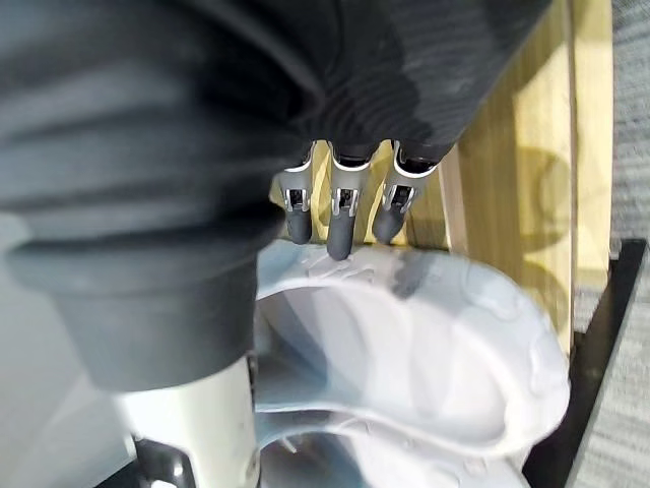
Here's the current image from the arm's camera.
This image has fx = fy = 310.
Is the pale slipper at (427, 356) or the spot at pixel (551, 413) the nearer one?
Should be the spot at pixel (551, 413).
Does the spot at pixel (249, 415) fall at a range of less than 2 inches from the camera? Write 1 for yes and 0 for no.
0
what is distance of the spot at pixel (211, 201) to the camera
I'd say 43 millimeters.
